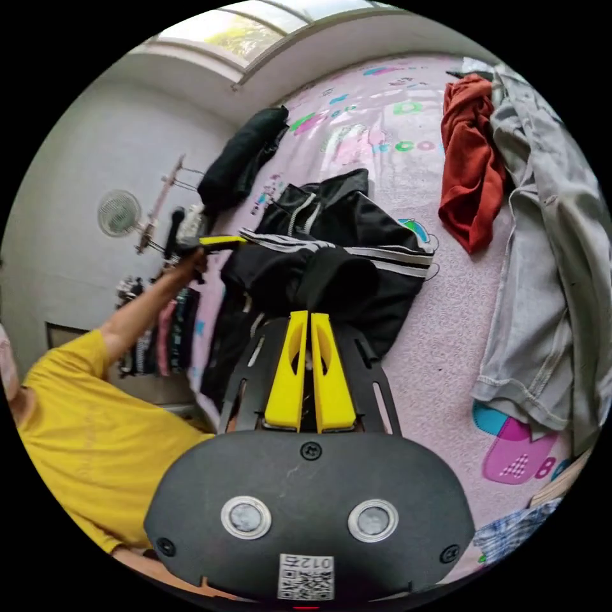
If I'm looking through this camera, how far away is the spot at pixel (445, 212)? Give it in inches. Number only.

6.8

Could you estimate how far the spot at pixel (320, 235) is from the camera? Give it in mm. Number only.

299

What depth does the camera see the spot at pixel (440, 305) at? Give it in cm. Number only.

18.5

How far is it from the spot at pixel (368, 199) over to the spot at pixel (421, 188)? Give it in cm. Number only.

9.8

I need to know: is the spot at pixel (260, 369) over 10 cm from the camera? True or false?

false

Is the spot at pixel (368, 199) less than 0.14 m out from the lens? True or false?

false

